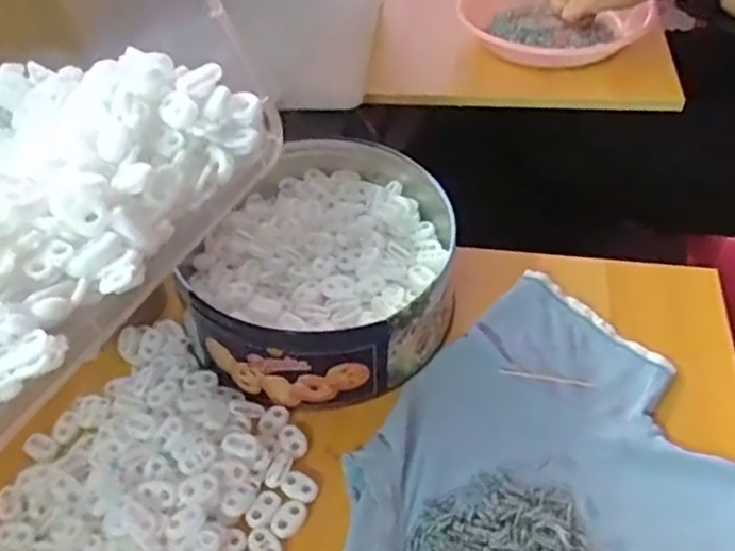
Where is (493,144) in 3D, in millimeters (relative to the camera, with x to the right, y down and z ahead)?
(167, -175, 989)

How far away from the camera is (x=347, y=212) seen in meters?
0.531

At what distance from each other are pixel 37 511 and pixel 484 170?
741mm

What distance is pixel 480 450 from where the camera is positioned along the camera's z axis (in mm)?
427

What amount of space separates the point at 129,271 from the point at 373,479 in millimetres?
211

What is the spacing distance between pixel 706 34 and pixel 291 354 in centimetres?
62.5

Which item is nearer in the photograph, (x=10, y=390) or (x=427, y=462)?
(x=10, y=390)

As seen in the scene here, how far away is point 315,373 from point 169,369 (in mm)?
104

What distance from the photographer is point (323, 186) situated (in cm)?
54.2

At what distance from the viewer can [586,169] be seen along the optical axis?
3.452 ft

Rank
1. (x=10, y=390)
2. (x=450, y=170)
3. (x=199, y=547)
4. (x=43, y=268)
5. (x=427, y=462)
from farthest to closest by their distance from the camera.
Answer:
1. (x=450, y=170)
2. (x=427, y=462)
3. (x=199, y=547)
4. (x=43, y=268)
5. (x=10, y=390)

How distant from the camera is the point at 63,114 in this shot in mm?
332

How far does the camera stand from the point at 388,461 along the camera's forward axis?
41.8 centimetres

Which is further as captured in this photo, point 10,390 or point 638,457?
point 638,457

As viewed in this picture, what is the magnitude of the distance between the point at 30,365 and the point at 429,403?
26.7cm

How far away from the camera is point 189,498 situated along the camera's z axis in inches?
15.29

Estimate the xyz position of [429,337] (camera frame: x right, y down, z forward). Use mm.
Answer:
(38, 39, 460)

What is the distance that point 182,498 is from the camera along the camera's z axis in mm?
388

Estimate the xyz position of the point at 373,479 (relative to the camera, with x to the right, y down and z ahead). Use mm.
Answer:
(3, 114, 410)

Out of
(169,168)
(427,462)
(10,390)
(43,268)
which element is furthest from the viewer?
(427,462)

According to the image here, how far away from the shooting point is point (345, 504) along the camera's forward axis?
0.410 m

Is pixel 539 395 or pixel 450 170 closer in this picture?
pixel 539 395

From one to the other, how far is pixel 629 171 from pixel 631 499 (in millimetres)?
719
